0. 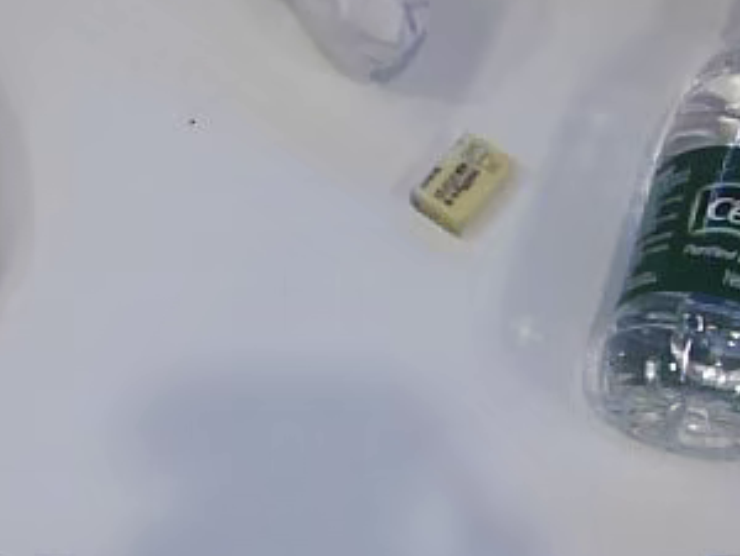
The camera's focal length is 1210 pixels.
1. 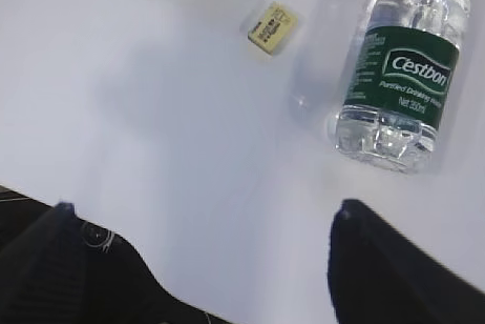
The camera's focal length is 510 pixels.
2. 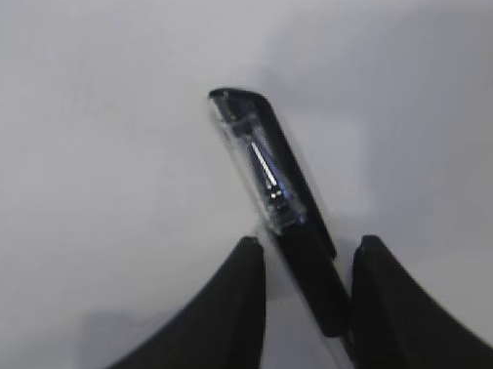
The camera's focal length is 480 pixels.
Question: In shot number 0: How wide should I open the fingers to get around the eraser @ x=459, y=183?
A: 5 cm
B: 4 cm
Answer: B

